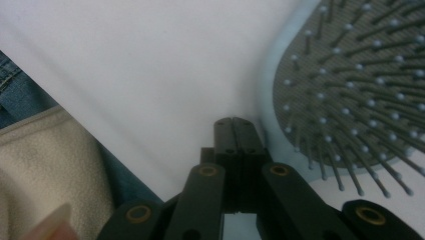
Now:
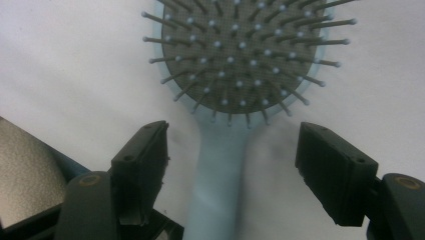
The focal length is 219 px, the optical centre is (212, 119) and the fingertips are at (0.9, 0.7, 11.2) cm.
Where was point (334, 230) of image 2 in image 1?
out of view
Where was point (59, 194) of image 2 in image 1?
[104, 202]
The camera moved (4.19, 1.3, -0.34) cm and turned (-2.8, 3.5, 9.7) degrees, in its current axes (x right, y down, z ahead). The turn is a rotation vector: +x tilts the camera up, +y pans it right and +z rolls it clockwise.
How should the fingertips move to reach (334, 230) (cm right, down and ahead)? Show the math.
Match in image 1: out of view, so can't triangulate
Estimated depth ≈ 13.9 cm
Right of the camera ≈ 7.9 cm
Down from the camera ≈ 7.1 cm
Offset = (right, down, depth) − fingertips = (7.9, 7.1, 13.9) − (0.9, 0.7, 11.2) = (7.0, 6.4, 2.7) cm
Is that point where the fingertips would close? no
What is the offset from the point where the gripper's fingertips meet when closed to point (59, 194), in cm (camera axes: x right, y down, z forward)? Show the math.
Match in image 1: (104, 202)
Lens distortion: small
With the camera's turn undone = (104, 202) rotated by (2.8, -3.5, -9.7) degrees = (104, 211)
Disparity in x = 104 − 59 = 45 px
Pixels from centre = 104 − 212 = -108 px
Depth = (focal length × move right − pixels from centre × move ahead) / disparity = (219 × 4.19 − (-108) × (-0.34)) / 45 = (917.61 − 36.72) / 45 = 880.89 / 45 = 19.6 cm
Right of the camera = (x − centre x) × depth / focal length = (59 − 212) × 19.6 / 219 = -13.7 cm
Down from the camera = (y − centre y) × depth / focal length = (194 − 119) × 19.6 / 219 = 6.7 cm
Offset = (right, down, depth) − fingertips = (-13.7, 6.7, 19.6) − (0.9, 0.7, 11.2) = (-14.6, 6.0, 8.4) cm
Is that point where the fingertips would close? no
